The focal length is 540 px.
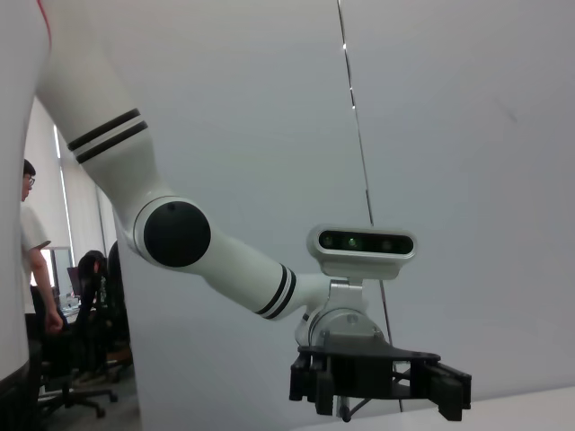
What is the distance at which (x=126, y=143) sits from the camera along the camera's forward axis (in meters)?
0.455

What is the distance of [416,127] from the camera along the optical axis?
32.86 inches

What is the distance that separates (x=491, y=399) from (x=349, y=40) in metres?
0.580

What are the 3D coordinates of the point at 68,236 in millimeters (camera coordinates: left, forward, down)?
(1888, 4604, 167)

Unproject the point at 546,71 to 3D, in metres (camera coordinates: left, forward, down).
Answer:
(-0.383, 0.832, -0.220)

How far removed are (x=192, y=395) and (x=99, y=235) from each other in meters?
4.145

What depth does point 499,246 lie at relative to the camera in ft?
2.714

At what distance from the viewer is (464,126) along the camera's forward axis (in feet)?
2.735

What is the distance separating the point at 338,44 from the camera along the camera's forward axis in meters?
0.839

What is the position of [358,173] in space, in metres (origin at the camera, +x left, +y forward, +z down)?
(-0.098, 0.830, -0.066)

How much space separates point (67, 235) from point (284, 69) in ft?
13.869

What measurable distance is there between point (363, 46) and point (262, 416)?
1.901 feet

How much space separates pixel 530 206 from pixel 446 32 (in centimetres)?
29.4

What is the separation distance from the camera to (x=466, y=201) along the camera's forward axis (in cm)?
83.0

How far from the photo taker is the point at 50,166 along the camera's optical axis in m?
4.418

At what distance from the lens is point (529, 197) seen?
82.8 centimetres

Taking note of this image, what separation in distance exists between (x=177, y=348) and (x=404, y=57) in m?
0.561

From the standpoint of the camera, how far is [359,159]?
83.1cm
